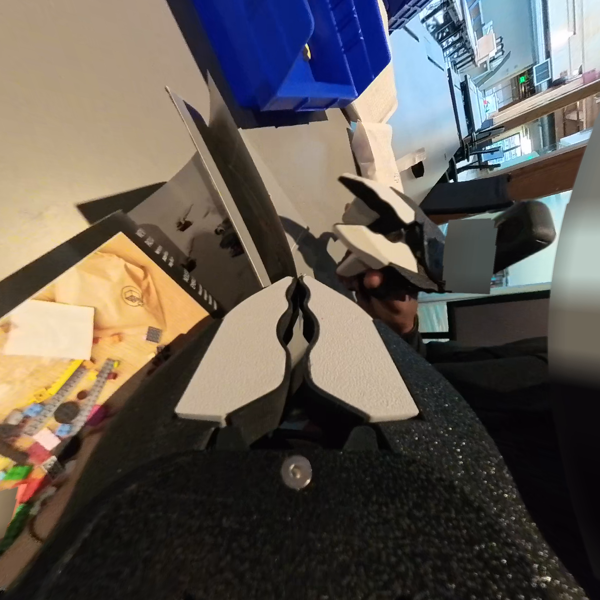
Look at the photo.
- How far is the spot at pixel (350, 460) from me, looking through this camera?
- about 5.1 cm
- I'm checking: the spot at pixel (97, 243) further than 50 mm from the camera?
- yes
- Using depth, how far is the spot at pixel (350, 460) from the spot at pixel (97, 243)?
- about 10.2 cm
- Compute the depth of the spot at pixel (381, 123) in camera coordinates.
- about 46.2 cm
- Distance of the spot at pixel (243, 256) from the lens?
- about 23.7 cm
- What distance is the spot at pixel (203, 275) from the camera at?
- about 20.8 cm
